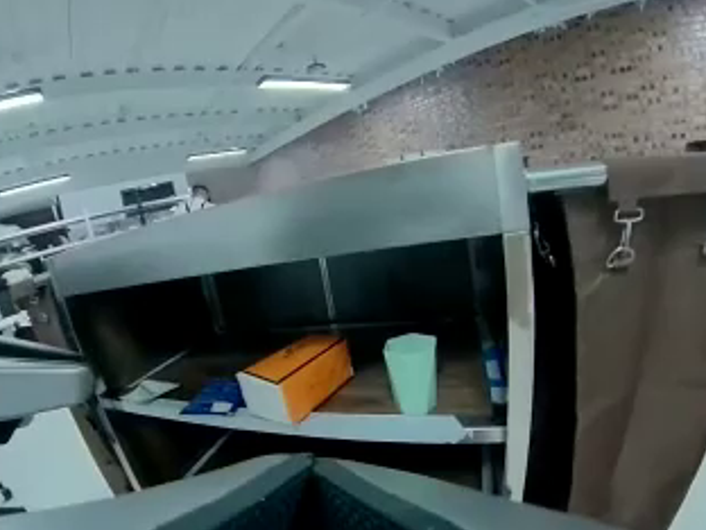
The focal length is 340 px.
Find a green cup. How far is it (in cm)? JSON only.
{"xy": [410, 356], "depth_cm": 40.3}
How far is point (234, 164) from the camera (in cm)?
593.3
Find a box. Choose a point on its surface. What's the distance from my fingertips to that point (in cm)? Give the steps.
Where the fingertips would meet: pixel (302, 453), depth ≈ 10.7 cm
Box: pixel (286, 386), depth ≈ 43.5 cm
Ahead = object depth − fingertip depth = 43.5 − 10.7 = 32.8 cm
Right of the fingertips ≈ -4.2 cm
Down from the fingertips ≈ 6.9 cm
Distance = √(ahead² + right² + down²) = √(32.8² + (-4.2)² + 6.9²) = 33.8 cm
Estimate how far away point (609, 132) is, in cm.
230.3
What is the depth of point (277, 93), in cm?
433.2
